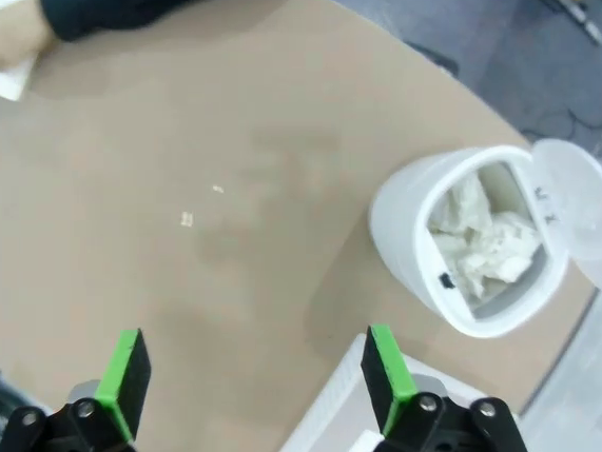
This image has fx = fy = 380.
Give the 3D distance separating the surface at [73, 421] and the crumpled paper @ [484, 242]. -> 31.6 centimeters
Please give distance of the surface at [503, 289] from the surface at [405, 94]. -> 21.1 centimeters
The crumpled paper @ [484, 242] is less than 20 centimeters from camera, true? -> no
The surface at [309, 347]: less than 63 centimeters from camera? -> yes
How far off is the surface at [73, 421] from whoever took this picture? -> 7.8 centimeters
